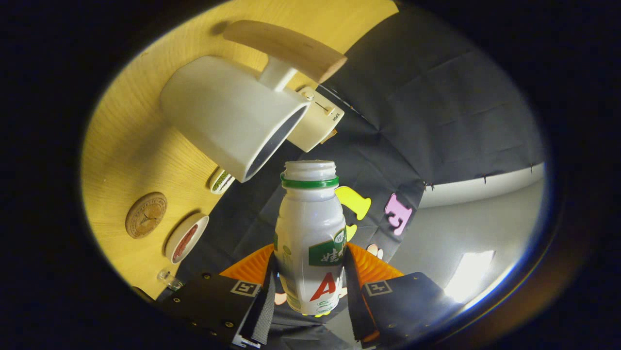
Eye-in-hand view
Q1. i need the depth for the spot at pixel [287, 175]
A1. 10 cm

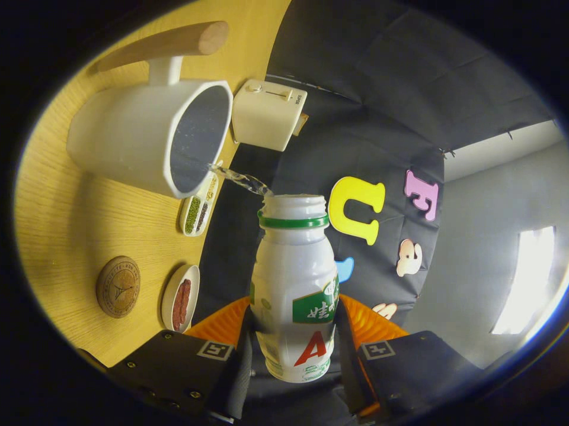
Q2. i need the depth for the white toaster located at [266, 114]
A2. 38 cm

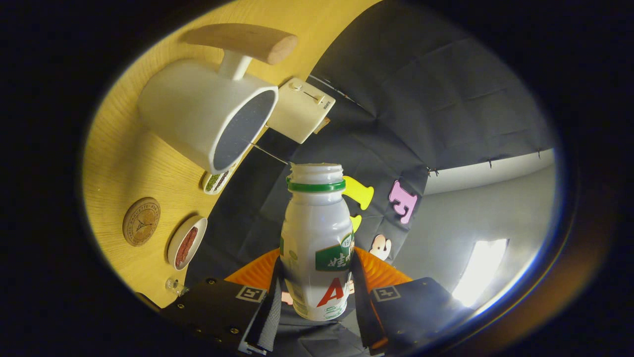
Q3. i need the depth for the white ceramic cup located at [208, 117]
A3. 5 cm

